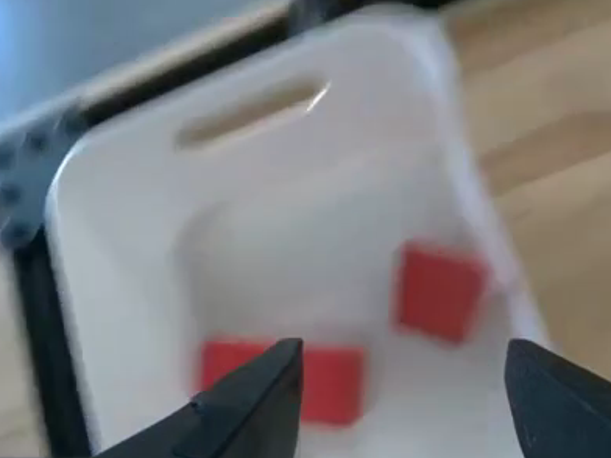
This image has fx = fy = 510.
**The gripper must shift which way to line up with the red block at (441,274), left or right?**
right

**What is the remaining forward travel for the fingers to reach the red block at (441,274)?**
7.2 centimeters

